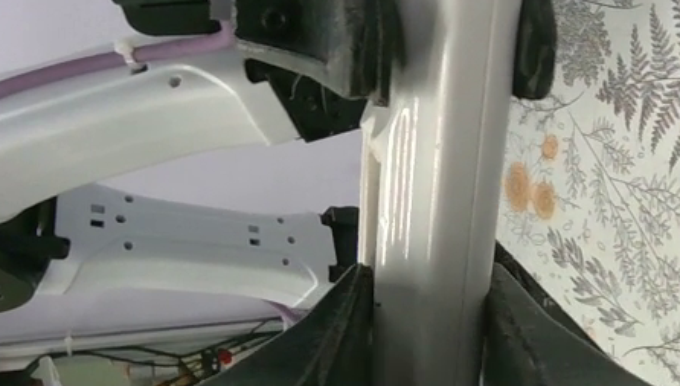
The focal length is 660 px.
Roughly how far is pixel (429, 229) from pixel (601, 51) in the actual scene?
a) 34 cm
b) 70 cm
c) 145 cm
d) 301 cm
a

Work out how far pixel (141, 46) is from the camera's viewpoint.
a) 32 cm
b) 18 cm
a

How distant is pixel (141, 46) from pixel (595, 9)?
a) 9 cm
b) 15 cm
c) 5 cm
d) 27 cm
d

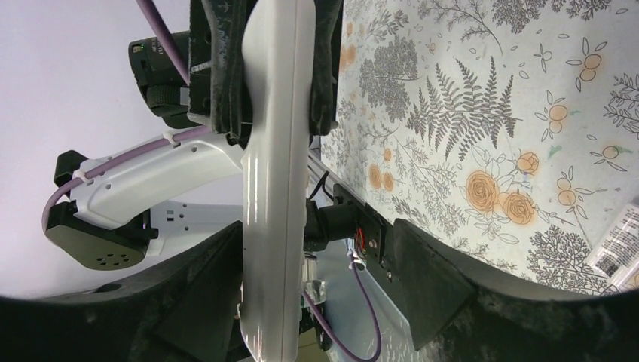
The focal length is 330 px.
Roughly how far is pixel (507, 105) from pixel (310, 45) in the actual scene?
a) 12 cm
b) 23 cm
b

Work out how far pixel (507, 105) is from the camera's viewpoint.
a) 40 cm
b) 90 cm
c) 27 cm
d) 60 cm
c

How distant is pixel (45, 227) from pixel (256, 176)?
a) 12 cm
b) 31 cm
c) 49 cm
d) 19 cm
b

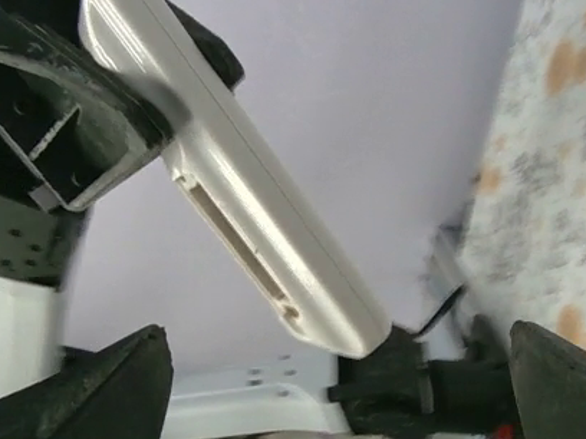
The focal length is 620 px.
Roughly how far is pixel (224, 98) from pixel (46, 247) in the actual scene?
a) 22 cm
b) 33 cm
a

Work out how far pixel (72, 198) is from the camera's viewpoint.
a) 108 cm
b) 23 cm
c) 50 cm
b

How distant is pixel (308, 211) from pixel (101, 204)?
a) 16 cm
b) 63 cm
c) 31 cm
b

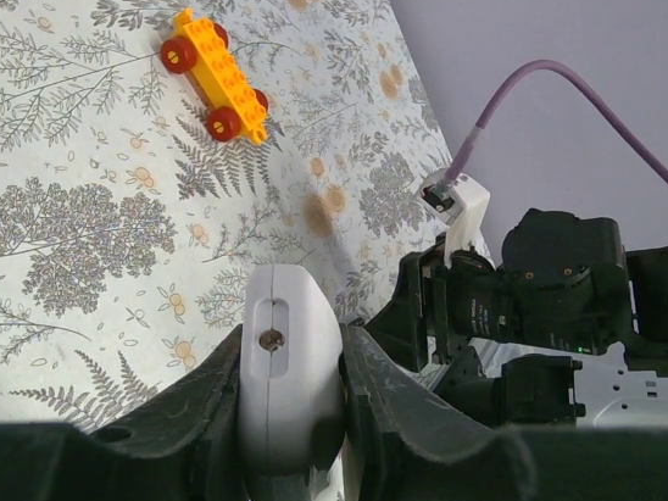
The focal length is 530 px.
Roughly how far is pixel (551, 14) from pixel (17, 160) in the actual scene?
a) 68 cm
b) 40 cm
a

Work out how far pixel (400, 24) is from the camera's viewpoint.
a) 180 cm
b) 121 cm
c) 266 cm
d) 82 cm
d

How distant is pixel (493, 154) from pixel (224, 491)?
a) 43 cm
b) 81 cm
b

